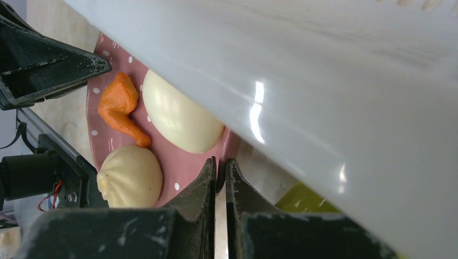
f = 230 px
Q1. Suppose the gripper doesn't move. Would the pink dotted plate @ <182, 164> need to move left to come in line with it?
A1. No.

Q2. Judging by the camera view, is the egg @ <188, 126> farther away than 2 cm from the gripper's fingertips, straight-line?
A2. Yes.

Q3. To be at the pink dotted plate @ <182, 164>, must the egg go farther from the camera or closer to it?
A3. Farther.

